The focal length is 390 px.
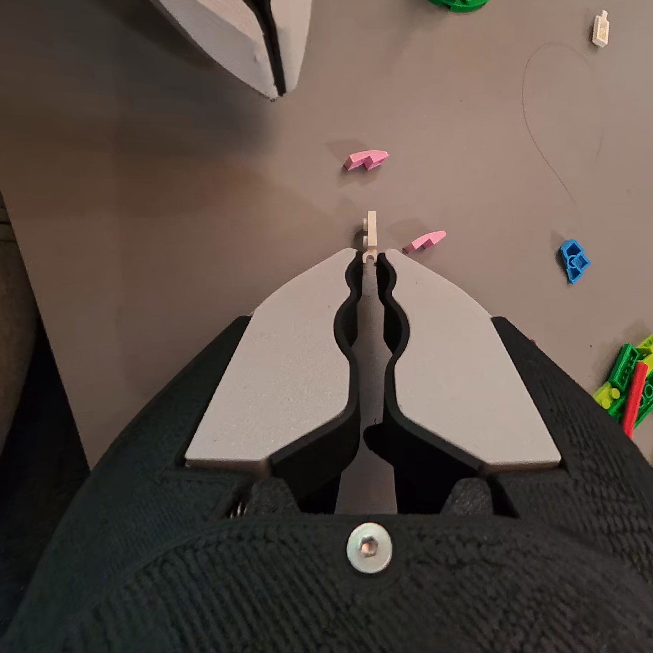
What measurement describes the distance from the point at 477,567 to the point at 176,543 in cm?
3.8

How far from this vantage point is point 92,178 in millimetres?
134

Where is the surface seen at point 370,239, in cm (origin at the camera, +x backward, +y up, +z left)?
(-14.3, 3.4, -1.7)

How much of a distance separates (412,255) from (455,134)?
6.5 centimetres

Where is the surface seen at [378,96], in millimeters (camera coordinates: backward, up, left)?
(-159, 102, -24)

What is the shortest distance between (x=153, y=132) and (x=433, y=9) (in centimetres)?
14.5

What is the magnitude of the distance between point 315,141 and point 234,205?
43mm

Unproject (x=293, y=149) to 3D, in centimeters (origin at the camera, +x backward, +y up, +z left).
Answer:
(-15.0, 7.2, 1.2)

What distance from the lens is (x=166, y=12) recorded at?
10.2 cm

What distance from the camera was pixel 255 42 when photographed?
0.107m

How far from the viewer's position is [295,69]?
0.120m

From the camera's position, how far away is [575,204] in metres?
0.180

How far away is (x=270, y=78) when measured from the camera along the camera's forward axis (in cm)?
11.7

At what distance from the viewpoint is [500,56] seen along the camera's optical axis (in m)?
0.175

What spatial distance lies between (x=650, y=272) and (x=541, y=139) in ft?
0.309

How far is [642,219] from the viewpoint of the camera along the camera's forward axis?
190 mm

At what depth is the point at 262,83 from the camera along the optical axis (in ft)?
0.388
